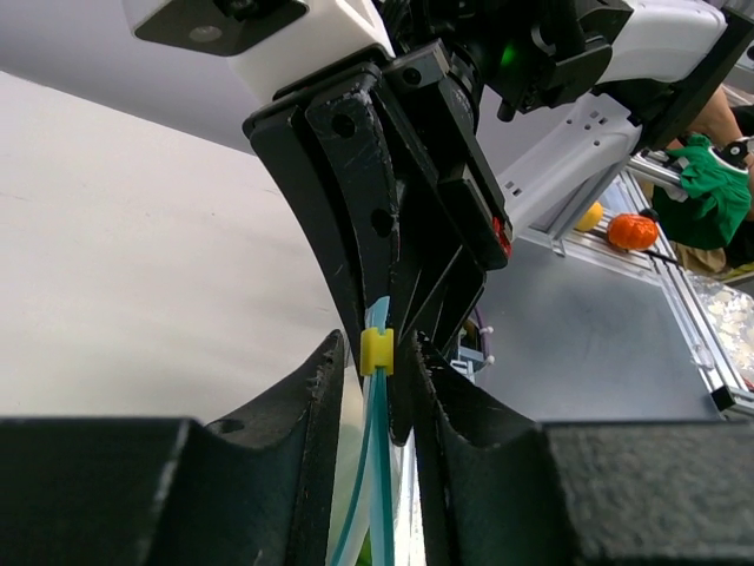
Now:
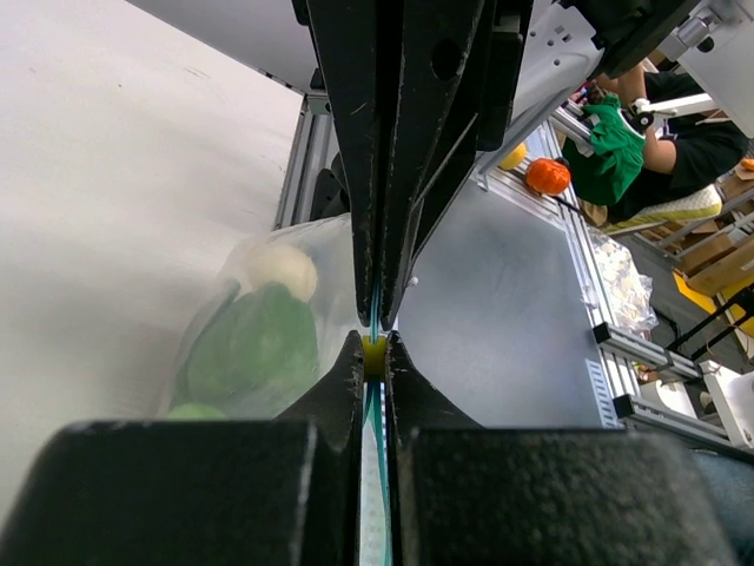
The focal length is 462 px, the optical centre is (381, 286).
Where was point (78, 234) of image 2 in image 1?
[177, 346]
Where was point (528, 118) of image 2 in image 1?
[593, 182]
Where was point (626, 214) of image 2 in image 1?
[749, 256]
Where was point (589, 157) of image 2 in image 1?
[684, 202]
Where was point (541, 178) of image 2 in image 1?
[624, 235]
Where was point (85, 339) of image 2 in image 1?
hidden
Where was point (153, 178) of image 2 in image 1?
[239, 289]
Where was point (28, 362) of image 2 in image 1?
hidden
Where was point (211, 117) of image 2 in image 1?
[288, 228]
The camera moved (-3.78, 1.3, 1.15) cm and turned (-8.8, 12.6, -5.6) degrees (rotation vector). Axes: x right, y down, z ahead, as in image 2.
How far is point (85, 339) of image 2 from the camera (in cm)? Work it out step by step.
In image 1: hidden, so can't triangulate
Depth by eye ≈ 33.4 cm
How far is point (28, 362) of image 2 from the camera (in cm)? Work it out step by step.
In image 1: hidden, so can't triangulate
Depth by eye ≈ 30.8 cm
